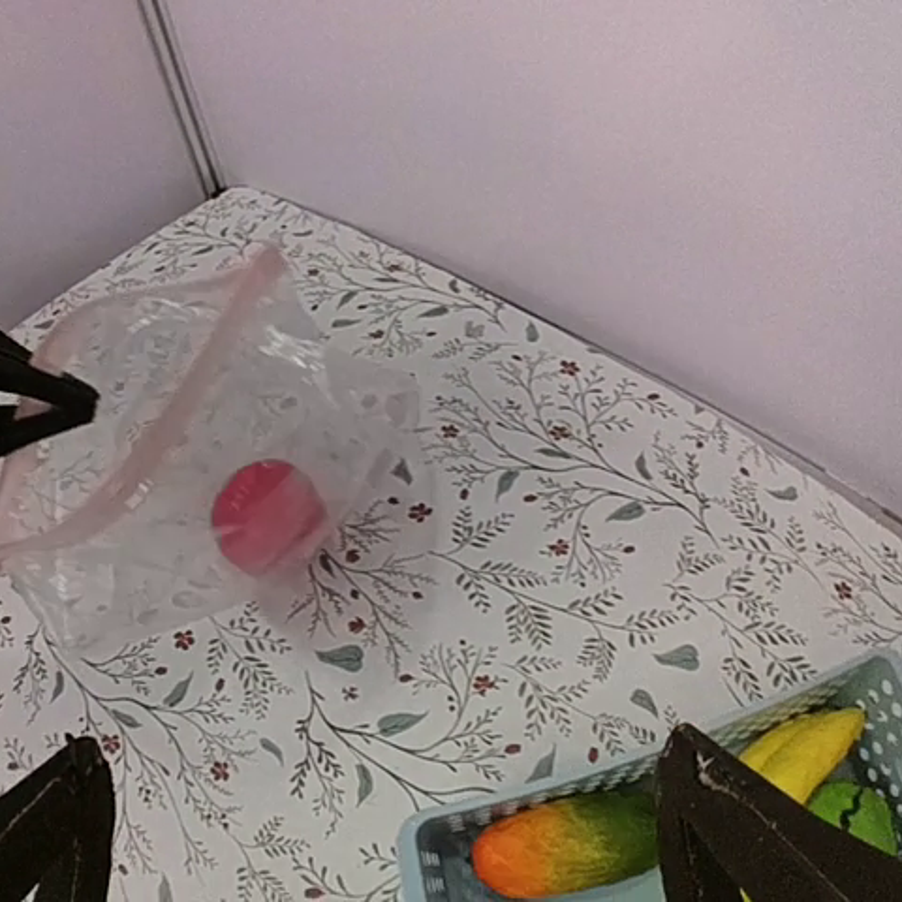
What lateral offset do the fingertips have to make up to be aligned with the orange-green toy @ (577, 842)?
9.9 cm to the right

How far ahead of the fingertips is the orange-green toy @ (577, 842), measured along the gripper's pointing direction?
roughly 9.3 cm

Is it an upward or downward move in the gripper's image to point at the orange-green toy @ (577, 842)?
down

